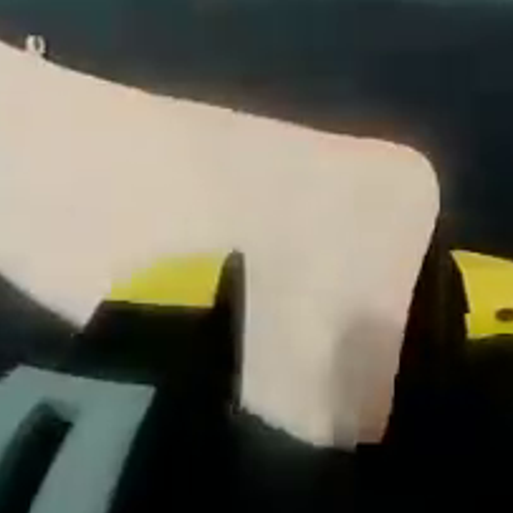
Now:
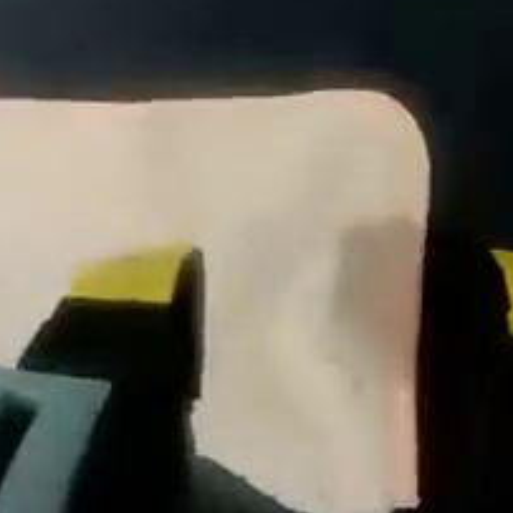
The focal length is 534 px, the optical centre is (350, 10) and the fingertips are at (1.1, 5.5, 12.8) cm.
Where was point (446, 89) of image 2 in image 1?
[459, 161]
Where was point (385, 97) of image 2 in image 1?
[414, 155]
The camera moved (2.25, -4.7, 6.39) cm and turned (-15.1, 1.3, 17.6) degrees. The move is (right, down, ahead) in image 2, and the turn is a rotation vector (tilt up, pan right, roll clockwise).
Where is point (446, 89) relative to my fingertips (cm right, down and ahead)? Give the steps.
Same point in image 1: (459, 161)
Lens distortion: small
With the camera's turn undone = (459, 161) rotated by (15.1, -1.3, -17.6) degrees = (462, -18)
Shift in y = -18 − 89 = -107 px
Pixels from centre = -18 − 10 = -28 px
Depth = (focal length × move down − pixels from centre × move ahead) ÷ shift = (534 × (-4.7) − (-28) × 6.39) ÷ (-107) = (-2509.8 − (-178.92)) ÷ (-107) = -2330.88 ÷ (-107) = 21.8 cm
Right of the camera = (x − centre x) × depth ÷ focal length = (446 − 350) × 21.8 ÷ 534 = 3.9 cm
Down from the camera = (y − centre y) × depth ÷ focal length = (89 − 10) × 21.8 ÷ 534 = 3.2 cm
Offset = (right, down, depth) − fingertips = (3.9, 3.2, 21.8) − (1.1, 5.5, 12.8) = (2.8, -2.3, 9.0) cm
Between the fingers? no
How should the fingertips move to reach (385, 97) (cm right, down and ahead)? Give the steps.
Same point in image 1: (414, 155)
Lens distortion: small
With the camera's turn undone = (414, 155) rotated by (15.1, -1.3, -17.6) degrees = (418, -10)
Shift in y = -10 − 97 = -107 px
Pixels from centre = -10 − 10 = -20 px
Depth = (focal length × move down − pixels from centre × move ahead) ÷ shift = (534 × (-4.7) − (-20) × 6.39) ÷ (-107) = (-2509.8 − (-127.8)) ÷ (-107) = -2382 ÷ (-107) = 22.3 cm
Right of the camera = (x − centre x) × depth ÷ focal length = (385 − 350) × 22.3 ÷ 534 = 1.5 cm
Down from the camera = (y − centre y) × depth ÷ focal length = (97 − 10) × 22.3 ÷ 534 = 3.6 cm
Offset = (right, down, depth) − fingertips = (1.5, 3.6, 22.3) − (1.1, 5.5, 12.8) = (0.4, -1.9, 9.5) cm
Between the fingers? no
